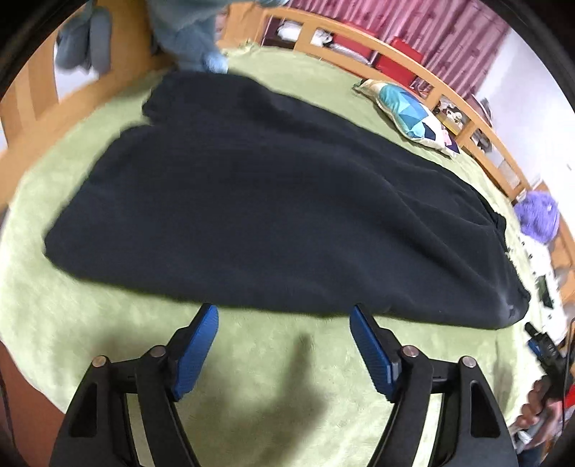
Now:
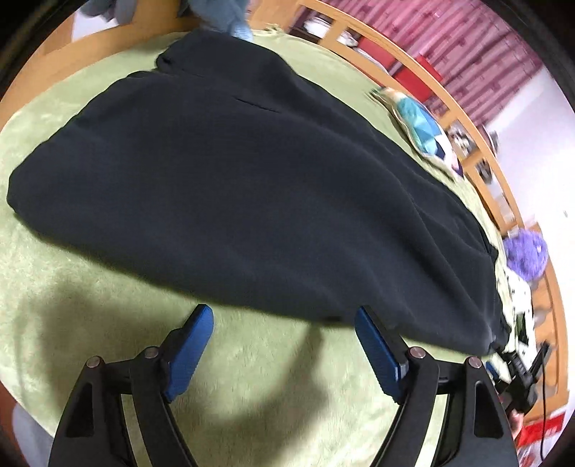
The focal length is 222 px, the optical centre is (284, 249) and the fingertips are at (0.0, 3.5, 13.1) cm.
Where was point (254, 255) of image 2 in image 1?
[255, 268]
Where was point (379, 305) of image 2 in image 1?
[375, 297]
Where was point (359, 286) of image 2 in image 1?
[355, 282]
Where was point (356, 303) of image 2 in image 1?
[352, 298]
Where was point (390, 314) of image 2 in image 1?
[388, 302]
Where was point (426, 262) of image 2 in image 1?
[422, 248]
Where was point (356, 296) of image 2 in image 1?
[352, 291]
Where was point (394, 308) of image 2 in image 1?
[393, 296]
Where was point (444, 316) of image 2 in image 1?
[449, 296]
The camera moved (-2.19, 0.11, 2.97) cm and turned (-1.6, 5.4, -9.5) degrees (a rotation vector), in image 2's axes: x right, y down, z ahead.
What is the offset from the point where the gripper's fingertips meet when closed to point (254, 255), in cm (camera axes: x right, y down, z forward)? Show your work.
In image 1: (255, 268)
Lens distortion: small
Corrected for the turn = (255, 268) rotated by (1.6, -5.4, 9.5) degrees = (231, 255)
Shift in x = 231 − 254 = -23 px
Pixels from centre = 231 − 284 = -53 px
Depth = (focal length × move right − pixels from centre × move ahead) ÷ shift = (222 × (-2.19) − (-53) × 2.97) ÷ (-23) = (-486.18 − (-157.41)) ÷ (-23) = -328.77 ÷ (-23) = 14.3 cm
Right of the camera = (x − centre x) × depth ÷ focal length = (254 − 284) × 14.3 ÷ 222 = -1.9 cm
Down from the camera = (y − centre y) × depth ÷ focal length = (255 − 249) × 14.3 ÷ 222 = 0.4 cm
Offset = (right, down, depth) − fingertips = (-1.9, 0.4, 14.3) − (0.0, 3.5, 13.1) = (-1.9, -3.1, 1.2) cm
Would the fingertips close on that exact spot? no
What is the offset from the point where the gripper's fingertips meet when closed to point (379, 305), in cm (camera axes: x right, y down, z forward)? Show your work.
In image 1: (375, 297)
Lens distortion: too large to triangulate
Depth by eye ≈ 15.8 cm
Right of the camera ≈ 7.4 cm
Down from the camera ≈ 4.4 cm
Offset = (right, down, depth) − fingertips = (7.4, 4.4, 15.8) − (0.0, 3.5, 13.1) = (7.4, 0.9, 2.7) cm
Would the fingertips close on that exact spot? no
